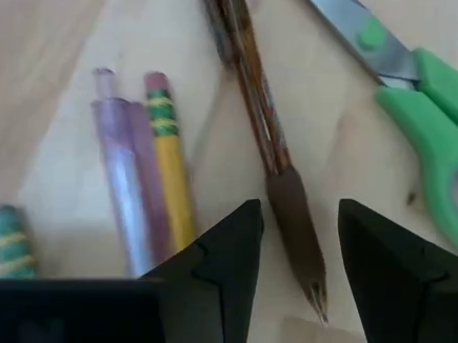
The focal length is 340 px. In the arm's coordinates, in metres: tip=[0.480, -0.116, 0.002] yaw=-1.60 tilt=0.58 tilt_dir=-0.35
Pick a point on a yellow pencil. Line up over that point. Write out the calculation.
Yellow pencil: pixel (167, 164)
Going straight down, the gripper lands at: (301, 216)
Error right in the picture: about -0.041 m
Error up in the picture: about 0.015 m
Picture right, in the arm's axes = (cos(yaw), sin(yaw)) = (cos(-1.60), sin(-1.60)) = (-0.029, -1.000)
Picture up, in the arm's axes = (-sin(yaw), cos(yaw)) = (1.000, -0.029)
Move = error right * picture right + error up * picture up = -0.041 * (-0.029, -1.000) + 0.015 * (1.000, -0.029) = (0.016, 0.041) m
Target = tip + move = (0.480, -0.116) + (0.016, 0.041) = (0.496, -0.075) m
Distance to move = sqrt(0.016^2 + 0.041^2) = 0.044 m
Lined up before the move (within 0.02 m)? 0.044 >= 0.02, so no
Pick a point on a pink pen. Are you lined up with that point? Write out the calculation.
Pink pen: pixel (120, 175)
Going straight down, the gripper lands at: (301, 216)
Error right in the picture: about -0.055 m
Error up in the picture: about 0.012 m
Picture right, in the arm's axes = (cos(yaw), sin(yaw)) = (cos(-1.60), sin(-1.60)) = (-0.029, -1.000)
Picture up, in the arm's axes = (-sin(yaw), cos(yaw)) = (1.000, -0.029)
Move = error right * picture right + error up * picture up = -0.055 * (-0.029, -1.000) + 0.012 * (1.000, -0.029) = (0.014, 0.055) m
Target = tip + move = (0.480, -0.116) + (0.014, 0.055) = (0.494, -0.061) m
Distance to move = sqrt(0.014^2 + 0.055^2) = 0.057 m
Lined up (within 0.02 m)? 0.057 >= 0.02, so no
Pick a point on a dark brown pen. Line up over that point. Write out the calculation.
Dark brown pen: pixel (259, 112)
Going straight down, the gripper lands at: (301, 216)
Error right in the picture: about -0.014 m
Error up in the picture: about 0.033 m
Picture right, in the arm's axes = (cos(yaw), sin(yaw)) = (cos(-1.60), sin(-1.60)) = (-0.029, -1.000)
Picture up, in the arm's axes = (-sin(yaw), cos(yaw)) = (1.000, -0.029)
Move = error right * picture right + error up * picture up = -0.014 * (-0.029, -1.000) + 0.033 * (1.000, -0.029) = (0.033, 0.013) m
Target = tip + move = (0.480, -0.116) + (0.033, 0.013) = (0.513, -0.103) m
Distance to move = sqrt(0.033^2 + 0.013^2) = 0.035 m
Lined up before the move (within 0.02 m)? 0.035 >= 0.02, so no
